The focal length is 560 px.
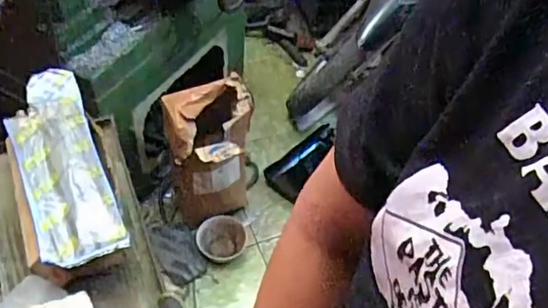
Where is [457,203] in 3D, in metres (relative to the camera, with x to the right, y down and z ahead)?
(0.086, 0.023, 0.264)

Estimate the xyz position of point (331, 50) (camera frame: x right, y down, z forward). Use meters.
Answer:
(0.184, -0.331, 1.801)

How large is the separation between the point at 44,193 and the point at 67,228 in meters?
0.070

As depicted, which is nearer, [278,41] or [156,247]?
[156,247]

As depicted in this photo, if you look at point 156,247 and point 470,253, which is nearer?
point 470,253

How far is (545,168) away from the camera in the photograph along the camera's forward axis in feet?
0.733

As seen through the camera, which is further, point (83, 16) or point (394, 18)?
point (394, 18)

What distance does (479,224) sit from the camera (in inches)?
9.68

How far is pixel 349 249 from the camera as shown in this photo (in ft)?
1.496

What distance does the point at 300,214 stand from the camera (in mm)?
450

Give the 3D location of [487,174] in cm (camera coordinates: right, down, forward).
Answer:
(9.6, 0.9, 25.3)

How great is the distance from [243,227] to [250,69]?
66.4 centimetres

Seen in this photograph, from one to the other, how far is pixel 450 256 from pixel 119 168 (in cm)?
69.6

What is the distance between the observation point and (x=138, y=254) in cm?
79.8

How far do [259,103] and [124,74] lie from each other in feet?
2.202

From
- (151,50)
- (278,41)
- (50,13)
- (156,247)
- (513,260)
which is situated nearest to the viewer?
(513,260)

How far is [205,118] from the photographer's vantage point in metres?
1.394

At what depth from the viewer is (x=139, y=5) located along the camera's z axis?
1.407 metres

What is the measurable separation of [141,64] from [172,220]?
48.4 centimetres

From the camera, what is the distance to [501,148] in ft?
0.814

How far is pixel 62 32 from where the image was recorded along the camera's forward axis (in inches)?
52.32

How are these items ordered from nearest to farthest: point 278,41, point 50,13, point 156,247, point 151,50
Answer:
point 50,13 → point 151,50 → point 156,247 → point 278,41

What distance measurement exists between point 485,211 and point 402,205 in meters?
0.054
